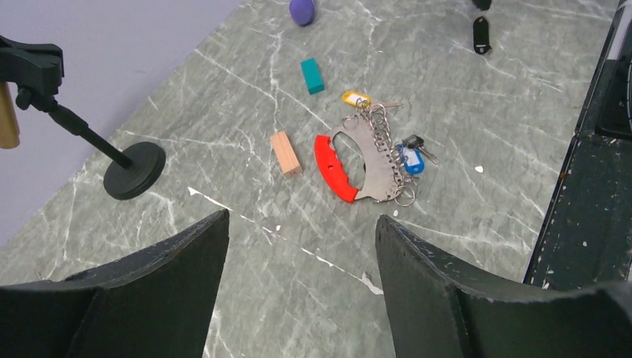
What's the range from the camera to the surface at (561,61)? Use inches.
16.0 inches
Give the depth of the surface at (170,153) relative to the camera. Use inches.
21.4 inches
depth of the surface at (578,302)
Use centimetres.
3.9 centimetres
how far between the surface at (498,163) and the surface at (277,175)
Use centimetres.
27.2 centimetres
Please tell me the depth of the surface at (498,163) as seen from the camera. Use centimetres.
35.8 centimetres
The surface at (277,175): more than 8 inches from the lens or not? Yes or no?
yes
